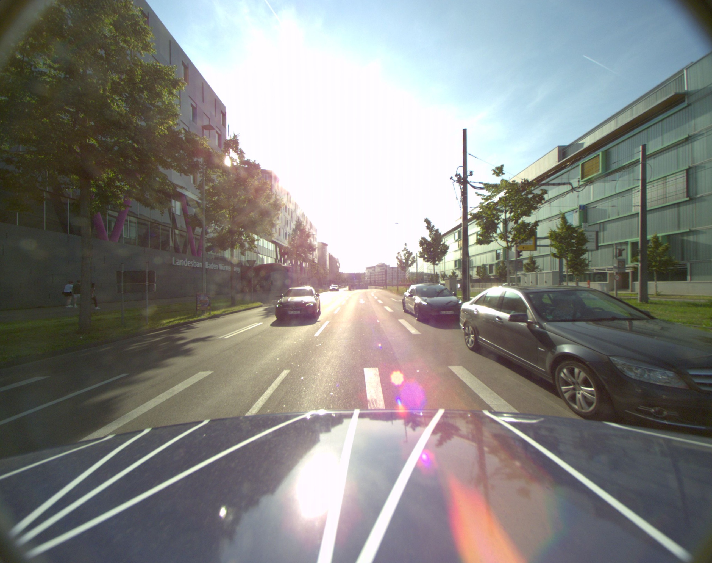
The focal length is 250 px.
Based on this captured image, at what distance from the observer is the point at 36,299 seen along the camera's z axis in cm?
1534

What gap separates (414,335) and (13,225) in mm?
25268

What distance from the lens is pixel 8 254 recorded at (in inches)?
556

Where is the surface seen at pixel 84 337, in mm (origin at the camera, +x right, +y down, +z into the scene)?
(-8801, 1706, 8062)

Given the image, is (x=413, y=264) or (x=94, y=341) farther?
(x=413, y=264)

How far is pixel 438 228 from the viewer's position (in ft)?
65.5

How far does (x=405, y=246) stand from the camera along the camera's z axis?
32342mm

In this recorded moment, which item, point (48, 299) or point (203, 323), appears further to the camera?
point (48, 299)

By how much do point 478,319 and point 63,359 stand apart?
32.5ft

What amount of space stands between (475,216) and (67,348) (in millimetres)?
14727

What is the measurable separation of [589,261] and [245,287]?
55.9 meters

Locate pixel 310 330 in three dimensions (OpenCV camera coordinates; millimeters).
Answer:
(-1729, 1688, 9211)

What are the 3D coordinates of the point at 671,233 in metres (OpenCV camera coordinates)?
(37.84, -6.12, 30.11)

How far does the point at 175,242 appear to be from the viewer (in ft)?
97.4

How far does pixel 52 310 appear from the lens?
15.5 metres

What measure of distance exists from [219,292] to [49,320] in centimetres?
2402

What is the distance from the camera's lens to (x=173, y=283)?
26.6 metres

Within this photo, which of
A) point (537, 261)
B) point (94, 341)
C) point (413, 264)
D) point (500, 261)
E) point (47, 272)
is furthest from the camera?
point (500, 261)

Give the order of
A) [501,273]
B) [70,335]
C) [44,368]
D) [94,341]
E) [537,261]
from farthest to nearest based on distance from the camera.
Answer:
1. [501,273]
2. [537,261]
3. [70,335]
4. [94,341]
5. [44,368]

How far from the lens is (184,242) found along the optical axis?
98.8 feet

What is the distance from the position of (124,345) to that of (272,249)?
53.8 metres

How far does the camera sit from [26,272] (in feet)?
48.8

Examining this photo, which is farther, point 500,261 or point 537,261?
point 500,261
